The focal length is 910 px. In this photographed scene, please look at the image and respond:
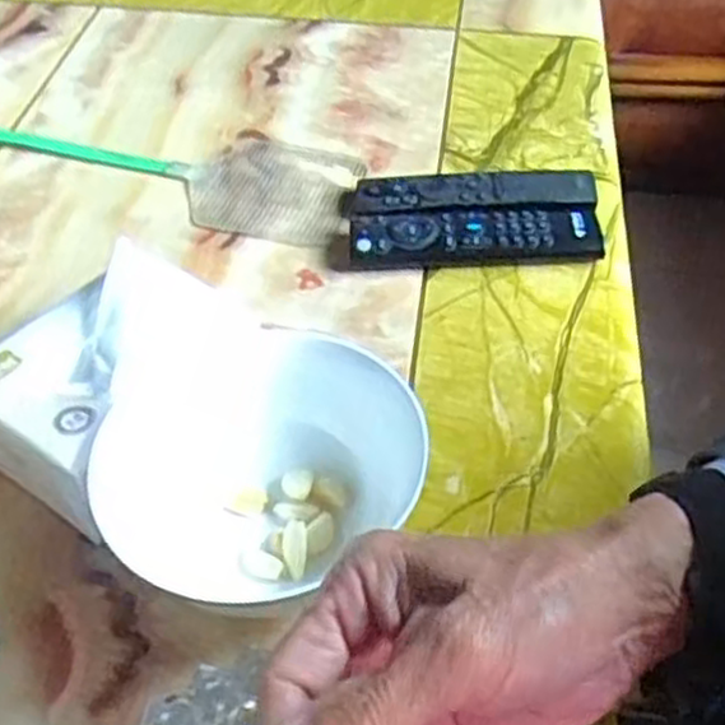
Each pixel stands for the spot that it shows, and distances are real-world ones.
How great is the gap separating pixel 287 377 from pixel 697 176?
1.093 metres

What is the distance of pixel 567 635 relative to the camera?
265 millimetres

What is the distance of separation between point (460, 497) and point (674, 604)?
7.15 inches

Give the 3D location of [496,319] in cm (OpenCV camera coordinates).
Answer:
(8.3, -2.7, 54.6)

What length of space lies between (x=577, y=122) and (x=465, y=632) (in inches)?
21.04

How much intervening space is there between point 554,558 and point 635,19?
1101mm

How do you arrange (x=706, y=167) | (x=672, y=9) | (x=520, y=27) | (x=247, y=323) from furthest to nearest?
(x=706, y=167) > (x=672, y=9) > (x=520, y=27) > (x=247, y=323)

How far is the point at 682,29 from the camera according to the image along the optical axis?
1.191 m

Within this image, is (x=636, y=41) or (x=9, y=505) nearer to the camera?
(x=9, y=505)

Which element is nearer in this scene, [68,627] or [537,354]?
[68,627]

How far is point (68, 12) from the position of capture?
2.697 feet

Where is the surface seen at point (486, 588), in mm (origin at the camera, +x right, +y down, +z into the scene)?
(37, 66, 266)

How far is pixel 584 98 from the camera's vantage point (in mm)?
723

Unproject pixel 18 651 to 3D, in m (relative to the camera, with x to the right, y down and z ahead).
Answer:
(-0.147, 0.125, 0.415)

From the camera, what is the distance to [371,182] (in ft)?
2.041

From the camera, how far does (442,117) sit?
0.694m

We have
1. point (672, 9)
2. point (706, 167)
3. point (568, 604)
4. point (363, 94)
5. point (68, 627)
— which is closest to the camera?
point (568, 604)

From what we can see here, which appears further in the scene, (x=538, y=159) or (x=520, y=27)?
(x=520, y=27)

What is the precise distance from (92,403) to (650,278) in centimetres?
120.7

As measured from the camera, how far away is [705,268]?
142.1 centimetres

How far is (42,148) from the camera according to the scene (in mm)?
669

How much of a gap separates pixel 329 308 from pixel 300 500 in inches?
6.32

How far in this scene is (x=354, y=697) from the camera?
0.252 metres
